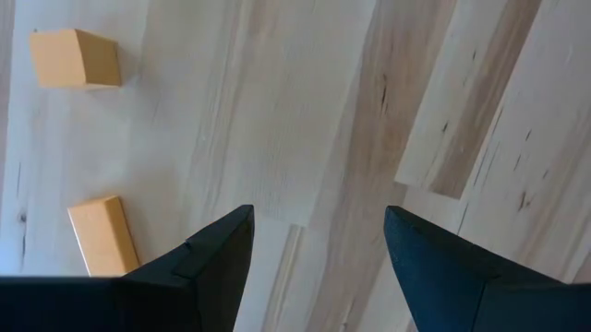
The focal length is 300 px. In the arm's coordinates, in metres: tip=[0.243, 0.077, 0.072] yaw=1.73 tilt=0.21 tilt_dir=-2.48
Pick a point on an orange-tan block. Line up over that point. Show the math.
Orange-tan block: pixel (97, 217)
Spot straight below the gripper: (327, 176)
Offset right in the picture ≈ -0.154 m
Offset up in the picture ≈ -0.028 m
Picture right, in the arm's axes = (cos(yaw), sin(yaw)) = (cos(1.73), sin(1.73)) = (-0.159, 0.987)
Picture up, in the arm's axes = (-sin(yaw), cos(yaw)) = (-0.987, -0.159)
Move = offset right × picture right + offset up × picture up = -0.154 × (-0.159, 0.987) + (-0.028) × (-0.987, -0.159) = (0.052, -0.148) m
New position = tip + move = (0.243, 0.077) + (0.052, -0.148) = (0.295, -0.071) m
Length of the move = √(0.052² + (-0.148)²) = 0.157 m
Already lined up (within 0.02 m)? 0.157 ≥ 0.02, so no
